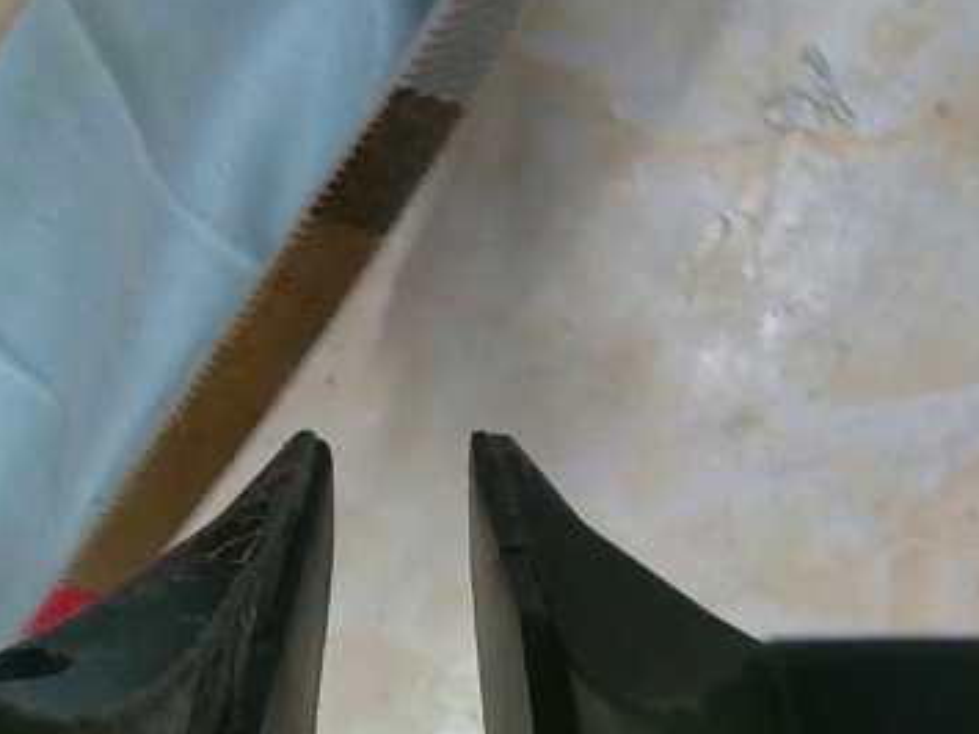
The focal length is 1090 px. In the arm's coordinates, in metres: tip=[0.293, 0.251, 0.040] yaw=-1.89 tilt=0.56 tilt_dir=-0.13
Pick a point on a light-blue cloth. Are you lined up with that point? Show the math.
Light-blue cloth: pixel (197, 59)
Where the gripper would land: (428, 376)
Gap right in the image ≈ -0.024 m
Gap up in the image ≈ 0.052 m
Image right, in the arm's axes = (cos(yaw), sin(yaw)) = (cos(-1.89), sin(-1.89)) = (-0.314, -0.949)
Image up, in the arm's axes = (-sin(yaw), cos(yaw)) = (0.949, -0.314)
Move = gap right * image right + gap up * image up = -0.024 * (-0.314, -0.949) + 0.052 * (0.949, -0.314) = (0.057, 0.006) m
Goal = tip + move = (0.293, 0.251) + (0.057, 0.006) = (0.350, 0.257) m
Length of the move = sqrt(0.057^2 + 0.006^2) = 0.057 m
Lined up (within 0.02 m)? 0.057 >= 0.02, so no
